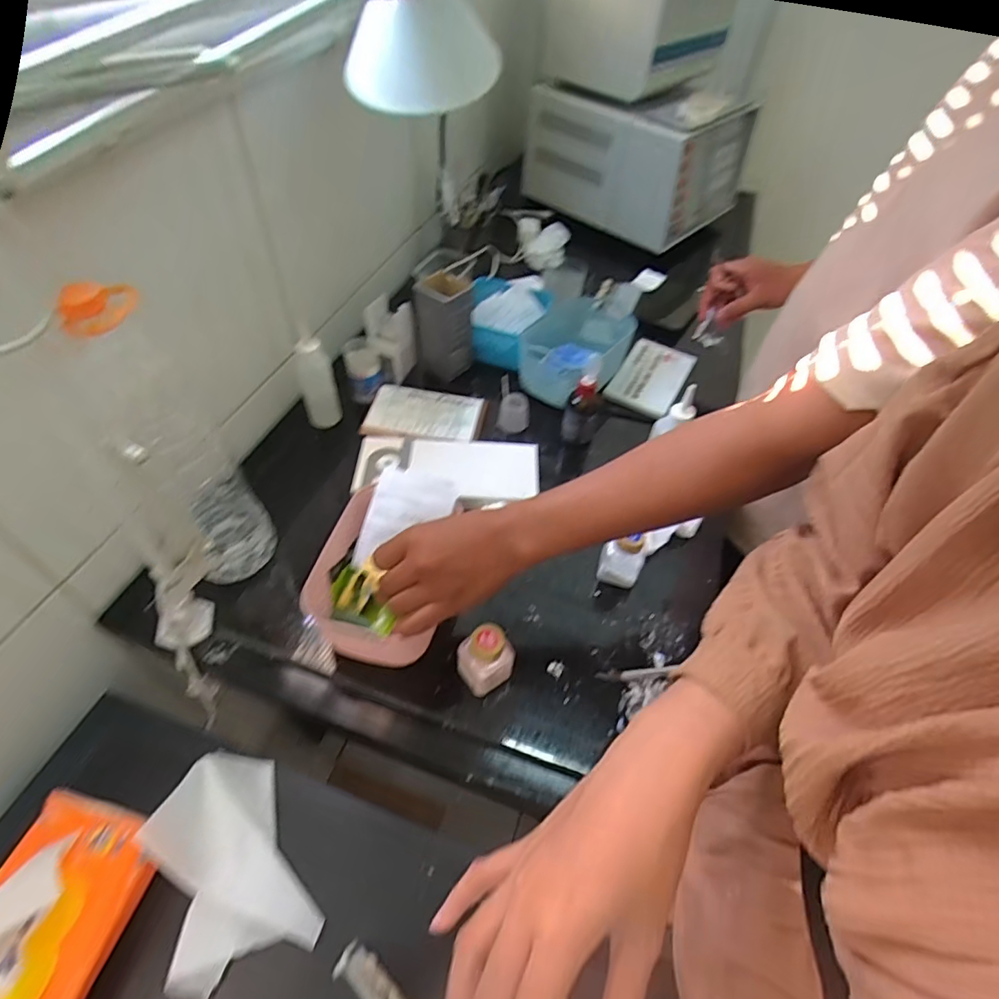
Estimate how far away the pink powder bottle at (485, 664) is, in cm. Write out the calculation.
Opposite edges: (471, 633), (504, 683)
Real size ≈ 5.4 cm
Size in the image = √((504 - 471)² + (683 - 633)²) = 60 px
Focal length ≈ 540 px
Depth = focal length × real size / size in the image = 540 × 5.4 / 60 = 48.6 cm
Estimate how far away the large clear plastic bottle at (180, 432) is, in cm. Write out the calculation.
Opposite edges: (70, 284), (248, 580)
Real size ≈ 32.0 cm
Size in the image = √((248 - 70)² + (580 - 284)²) = 345 px
Depth = focal length × real size / size in the image = 540 × 32.0 / 345 = 50.1 cm
